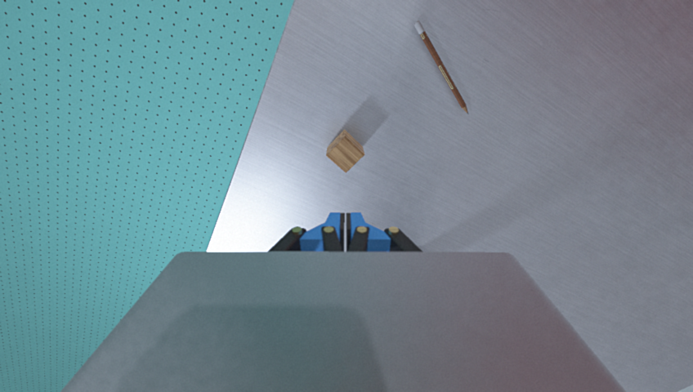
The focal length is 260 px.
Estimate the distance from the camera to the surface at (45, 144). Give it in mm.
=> ~1197 mm
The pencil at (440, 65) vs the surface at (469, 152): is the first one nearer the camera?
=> yes
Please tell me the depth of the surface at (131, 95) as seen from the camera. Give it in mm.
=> ~1106 mm
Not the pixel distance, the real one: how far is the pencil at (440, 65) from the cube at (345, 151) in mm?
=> ~158 mm
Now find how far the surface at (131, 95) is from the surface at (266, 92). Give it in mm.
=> ~1165 mm
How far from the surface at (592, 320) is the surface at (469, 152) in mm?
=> ~549 mm
